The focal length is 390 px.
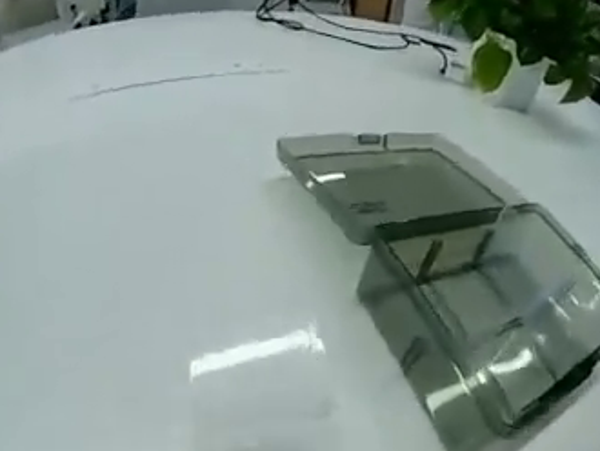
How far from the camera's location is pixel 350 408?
16.0cm

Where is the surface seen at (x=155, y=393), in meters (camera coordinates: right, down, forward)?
(-0.065, 0.074, 0.151)

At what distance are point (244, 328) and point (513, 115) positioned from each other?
633mm

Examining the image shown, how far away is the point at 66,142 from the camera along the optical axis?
315mm

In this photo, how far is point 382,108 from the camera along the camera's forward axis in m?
0.453

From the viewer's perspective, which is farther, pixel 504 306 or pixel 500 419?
pixel 504 306

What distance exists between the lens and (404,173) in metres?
0.275

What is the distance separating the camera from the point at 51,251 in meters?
0.207

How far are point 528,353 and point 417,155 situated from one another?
175 millimetres

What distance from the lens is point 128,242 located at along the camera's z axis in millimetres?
221

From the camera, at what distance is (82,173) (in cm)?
27.4

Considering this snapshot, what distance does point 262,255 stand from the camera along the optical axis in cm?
22.7

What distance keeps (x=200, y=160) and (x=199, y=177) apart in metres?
0.024

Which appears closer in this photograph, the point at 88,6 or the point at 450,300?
the point at 450,300

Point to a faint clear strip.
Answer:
[259,420]

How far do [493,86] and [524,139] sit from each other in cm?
13.1

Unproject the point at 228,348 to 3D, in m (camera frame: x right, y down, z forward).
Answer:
(-0.035, 0.059, 0.176)

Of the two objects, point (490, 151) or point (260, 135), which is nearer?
point (260, 135)
